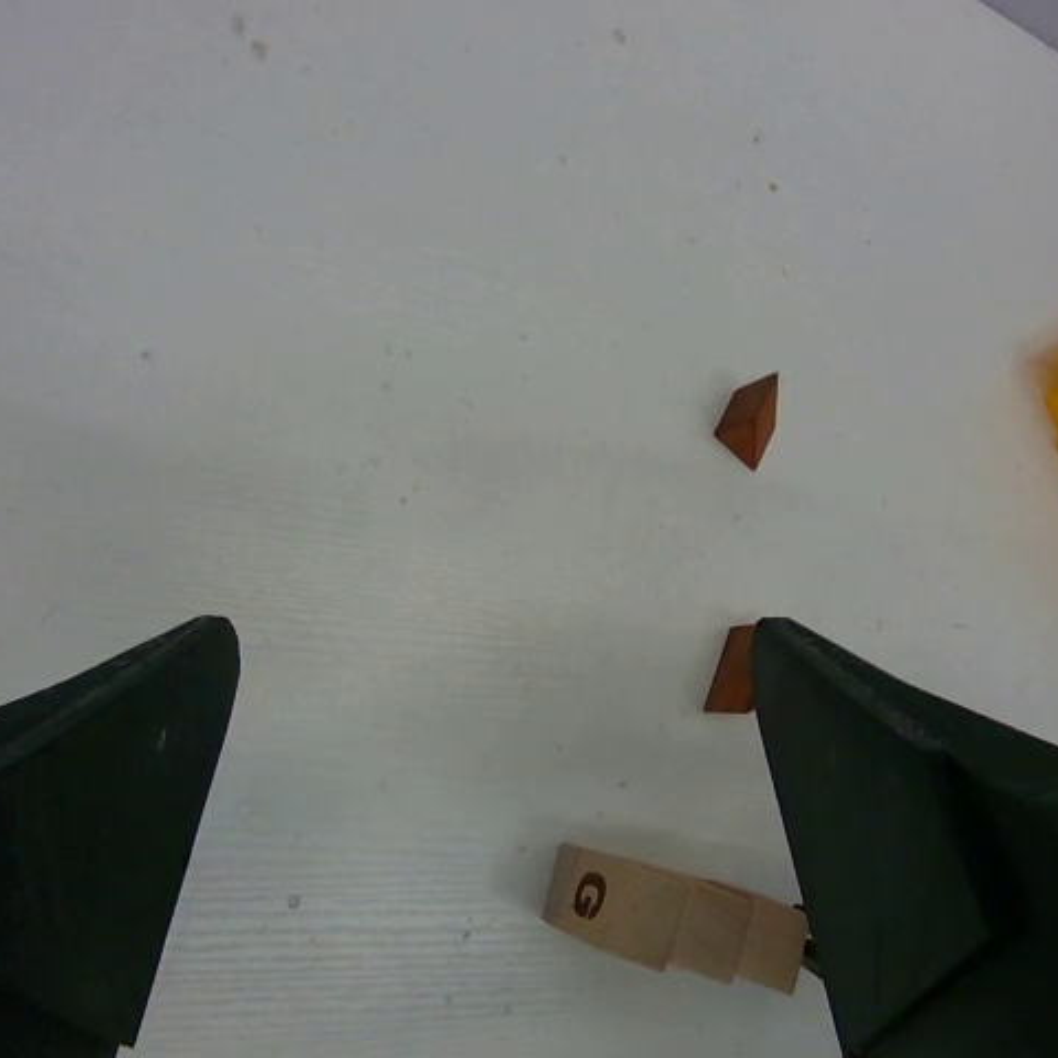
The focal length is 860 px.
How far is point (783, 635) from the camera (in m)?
0.14
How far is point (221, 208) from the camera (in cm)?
32.1
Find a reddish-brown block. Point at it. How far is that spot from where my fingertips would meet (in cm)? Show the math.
Where the fingertips would meet: pixel (484, 678), depth: about 14.8 cm
Reddish-brown block: pixel (746, 428), depth: about 40.4 cm
Ahead = object depth - fingertip depth = 40.4 - 14.8 = 25.6 cm
Right of the fingertips: about 10.9 cm
Down from the fingertips: about -7.5 cm
Distance = sqrt(ahead^2 + right^2 + down^2) = sqrt(25.6^2 + 10.9^2 + (-7.5)^2) = 28.8 cm
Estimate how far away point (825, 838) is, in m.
0.11
